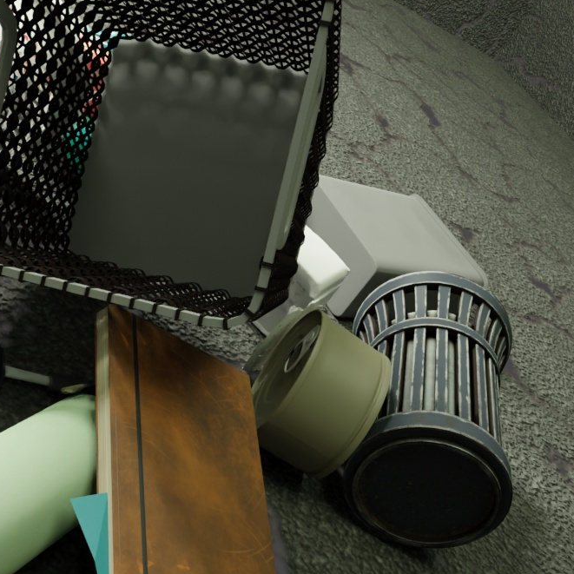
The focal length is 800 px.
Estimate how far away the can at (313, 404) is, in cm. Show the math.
Edges: (356, 336), (271, 453)
Actual size: about 12.5 cm
Size in the image = sqrt((356 - 271)^2 + (453 - 336)^2) = 145 px
Distance = focal length * actual size / size in the image = 800 * 12.5 / 145 = 69.0 cm
